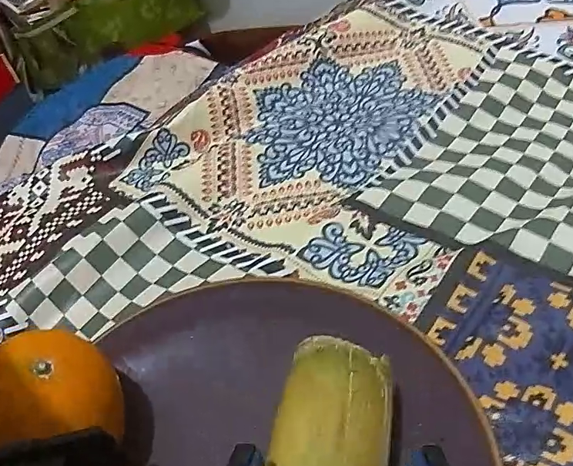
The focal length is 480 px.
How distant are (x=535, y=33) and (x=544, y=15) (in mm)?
31

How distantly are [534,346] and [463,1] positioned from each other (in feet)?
1.010

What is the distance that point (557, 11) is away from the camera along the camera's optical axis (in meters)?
0.323

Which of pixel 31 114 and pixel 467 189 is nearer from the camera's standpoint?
pixel 467 189

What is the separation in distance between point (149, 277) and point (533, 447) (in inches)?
7.93

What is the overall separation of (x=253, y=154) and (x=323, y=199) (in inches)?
2.38

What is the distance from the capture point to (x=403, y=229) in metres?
0.230

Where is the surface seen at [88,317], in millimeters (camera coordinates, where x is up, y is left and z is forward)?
(-40, 106, 238)

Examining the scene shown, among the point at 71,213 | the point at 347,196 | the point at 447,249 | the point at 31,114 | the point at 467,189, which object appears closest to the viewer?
the point at 447,249

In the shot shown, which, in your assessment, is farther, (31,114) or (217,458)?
(31,114)

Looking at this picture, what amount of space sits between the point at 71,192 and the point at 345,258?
21.3cm

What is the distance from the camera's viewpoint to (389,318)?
0.525ft

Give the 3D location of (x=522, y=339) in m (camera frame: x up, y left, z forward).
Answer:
(-0.038, -0.091, 0.165)

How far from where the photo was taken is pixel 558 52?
299mm

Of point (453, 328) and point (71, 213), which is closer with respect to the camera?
point (453, 328)

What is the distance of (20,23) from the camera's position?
1403 mm

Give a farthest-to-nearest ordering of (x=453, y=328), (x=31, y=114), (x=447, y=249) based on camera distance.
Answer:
1. (x=31, y=114)
2. (x=447, y=249)
3. (x=453, y=328)

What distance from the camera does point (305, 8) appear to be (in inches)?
55.75

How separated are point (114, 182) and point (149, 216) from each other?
0.075 m

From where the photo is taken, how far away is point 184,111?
1.084 ft

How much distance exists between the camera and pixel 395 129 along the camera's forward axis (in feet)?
0.951

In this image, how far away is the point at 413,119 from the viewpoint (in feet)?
0.959

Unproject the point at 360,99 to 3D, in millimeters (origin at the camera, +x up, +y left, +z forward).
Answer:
(94, -49, 320)
